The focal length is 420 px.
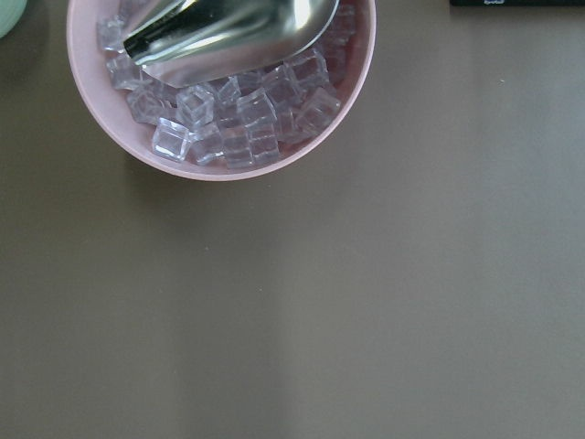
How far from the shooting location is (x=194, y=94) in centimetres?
30.9

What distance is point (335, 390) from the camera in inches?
13.85

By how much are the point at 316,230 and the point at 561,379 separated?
23.1cm

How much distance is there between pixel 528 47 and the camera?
0.347 metres

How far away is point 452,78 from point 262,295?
0.789 feet

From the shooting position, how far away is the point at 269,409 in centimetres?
35.5

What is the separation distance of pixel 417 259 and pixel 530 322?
0.340ft

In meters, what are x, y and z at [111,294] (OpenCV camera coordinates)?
(-0.157, 0.066, 0.365)

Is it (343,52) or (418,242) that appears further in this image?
(418,242)

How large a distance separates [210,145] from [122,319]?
17.2cm

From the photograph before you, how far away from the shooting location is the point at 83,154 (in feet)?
1.213

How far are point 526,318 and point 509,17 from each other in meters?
0.248

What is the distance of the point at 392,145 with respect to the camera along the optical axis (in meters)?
0.353

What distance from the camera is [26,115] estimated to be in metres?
0.374

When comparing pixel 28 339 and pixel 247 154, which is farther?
pixel 28 339

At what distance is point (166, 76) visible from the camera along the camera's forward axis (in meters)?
0.305

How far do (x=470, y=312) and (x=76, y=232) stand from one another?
341mm

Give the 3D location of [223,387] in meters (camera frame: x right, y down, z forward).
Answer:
(-0.059, 0.143, 0.358)

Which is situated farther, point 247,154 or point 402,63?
point 402,63

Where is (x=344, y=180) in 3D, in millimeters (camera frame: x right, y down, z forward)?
(42, -32, 355)

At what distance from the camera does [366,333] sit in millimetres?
351
